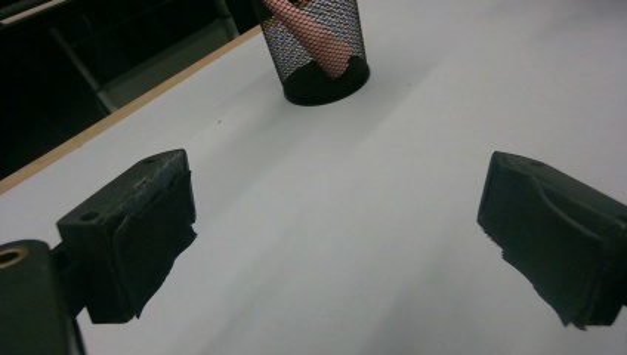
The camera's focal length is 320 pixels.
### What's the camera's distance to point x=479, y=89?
approx. 0.238 metres

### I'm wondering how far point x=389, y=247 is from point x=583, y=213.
approx. 0.106 metres

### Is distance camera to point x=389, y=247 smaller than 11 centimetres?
nope

